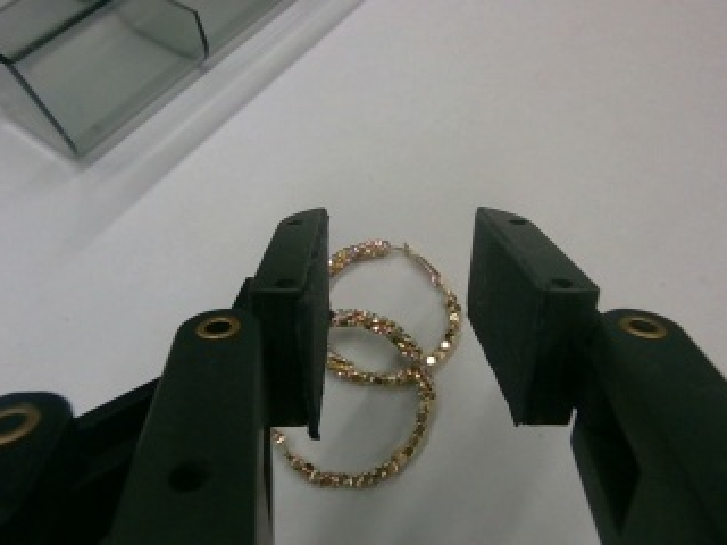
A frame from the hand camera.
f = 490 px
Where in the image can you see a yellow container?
Yellow container not visible
Depth of the earrings located at [385, 341] from the viewer?
About 14.1 centimeters
